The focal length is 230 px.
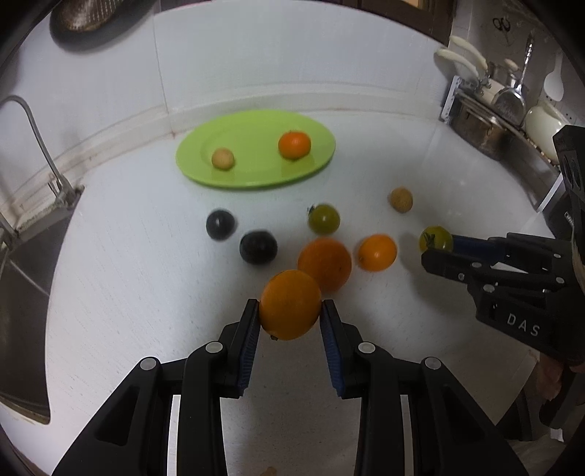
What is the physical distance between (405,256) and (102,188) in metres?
0.420

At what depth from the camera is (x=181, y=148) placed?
0.263 meters

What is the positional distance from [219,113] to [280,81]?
0.429ft

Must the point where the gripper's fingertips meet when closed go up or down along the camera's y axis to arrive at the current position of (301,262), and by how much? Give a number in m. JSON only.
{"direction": "up", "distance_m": 0.025}

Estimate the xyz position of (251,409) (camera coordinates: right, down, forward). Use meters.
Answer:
(-0.025, 0.106, 0.119)

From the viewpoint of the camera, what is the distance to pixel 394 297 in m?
0.170

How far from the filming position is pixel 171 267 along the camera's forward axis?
0.180 metres

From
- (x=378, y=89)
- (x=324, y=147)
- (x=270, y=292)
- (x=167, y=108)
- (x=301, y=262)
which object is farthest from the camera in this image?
(x=378, y=89)

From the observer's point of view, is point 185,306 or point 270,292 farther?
point 185,306

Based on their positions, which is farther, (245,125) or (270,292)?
(245,125)

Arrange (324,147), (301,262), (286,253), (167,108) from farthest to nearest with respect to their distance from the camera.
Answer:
(167,108), (324,147), (286,253), (301,262)

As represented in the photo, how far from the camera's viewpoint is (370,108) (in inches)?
16.54

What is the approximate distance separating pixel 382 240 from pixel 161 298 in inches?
7.40

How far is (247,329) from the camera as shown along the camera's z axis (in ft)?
0.291

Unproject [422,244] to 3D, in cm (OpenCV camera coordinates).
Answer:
(10.5, -0.3, 15.5)

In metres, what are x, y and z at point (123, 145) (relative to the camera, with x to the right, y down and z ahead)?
(-0.312, -0.192, 0.302)

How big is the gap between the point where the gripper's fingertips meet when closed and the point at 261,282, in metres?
0.051

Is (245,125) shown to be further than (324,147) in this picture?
Yes

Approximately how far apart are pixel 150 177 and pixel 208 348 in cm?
28.1

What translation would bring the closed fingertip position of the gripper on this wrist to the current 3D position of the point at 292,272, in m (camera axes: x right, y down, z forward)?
(0.001, -0.023, -0.019)

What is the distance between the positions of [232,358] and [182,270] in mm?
131

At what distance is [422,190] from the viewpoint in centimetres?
25.8

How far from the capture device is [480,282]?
9.2 centimetres

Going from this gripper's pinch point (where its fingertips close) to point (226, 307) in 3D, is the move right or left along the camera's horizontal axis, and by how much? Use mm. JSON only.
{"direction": "left", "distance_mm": 48}

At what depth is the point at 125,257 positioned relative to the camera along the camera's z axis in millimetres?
183

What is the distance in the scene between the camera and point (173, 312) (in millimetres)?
156

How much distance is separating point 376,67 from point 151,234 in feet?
1.726
